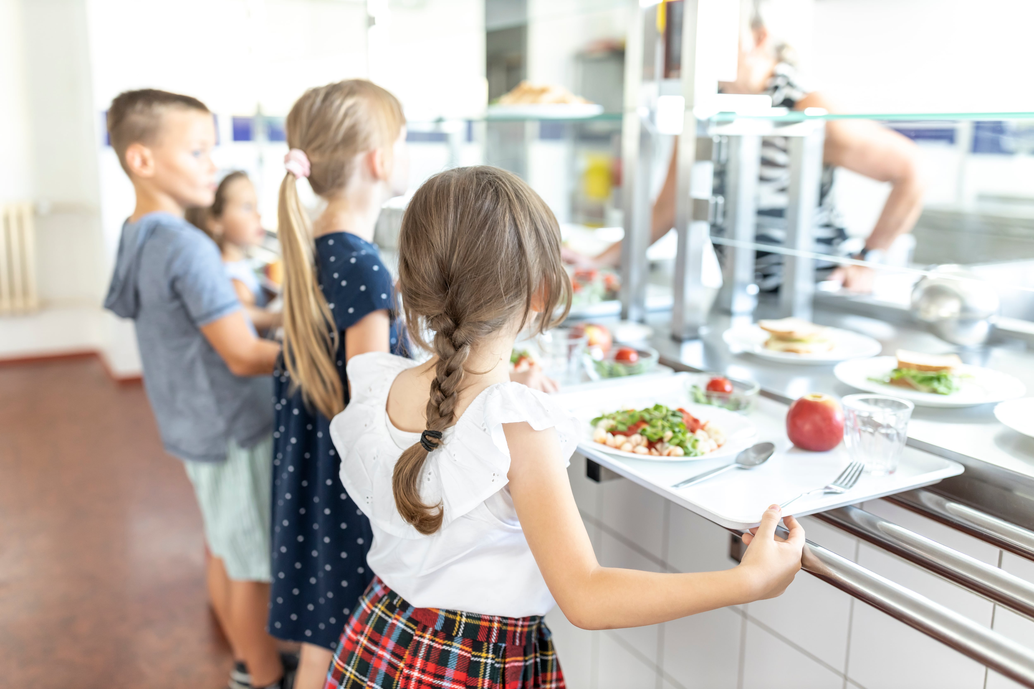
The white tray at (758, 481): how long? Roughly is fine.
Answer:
0.5 m
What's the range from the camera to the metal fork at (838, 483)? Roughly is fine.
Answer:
1.4 m
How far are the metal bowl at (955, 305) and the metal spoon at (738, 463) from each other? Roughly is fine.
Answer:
0.5 m
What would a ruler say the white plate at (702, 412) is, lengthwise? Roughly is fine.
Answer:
0.2 m
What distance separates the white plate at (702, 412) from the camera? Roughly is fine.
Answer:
1.6 m
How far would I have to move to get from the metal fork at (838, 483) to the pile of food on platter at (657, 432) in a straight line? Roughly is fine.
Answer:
0.2 m
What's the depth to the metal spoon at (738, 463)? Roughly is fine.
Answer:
1.5 m
